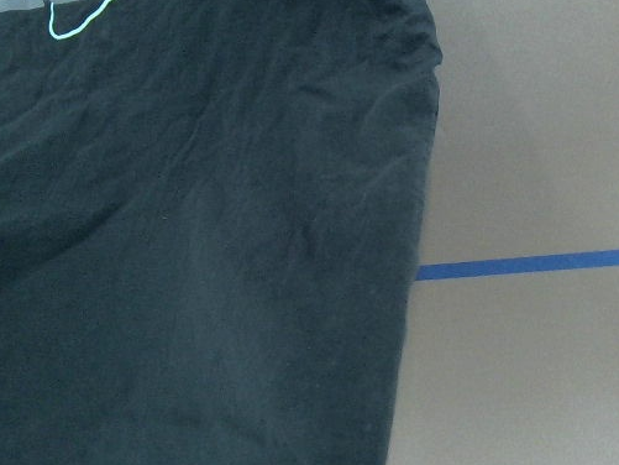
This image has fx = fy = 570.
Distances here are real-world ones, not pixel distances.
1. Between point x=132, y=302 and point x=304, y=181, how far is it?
Roughly 145 millimeters
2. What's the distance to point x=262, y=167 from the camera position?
Roughly 399 millimeters
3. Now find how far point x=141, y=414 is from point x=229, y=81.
Roughly 239 millimeters
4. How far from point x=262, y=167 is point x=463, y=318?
Roughly 170 millimeters
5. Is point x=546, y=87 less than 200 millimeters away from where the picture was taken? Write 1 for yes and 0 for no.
0
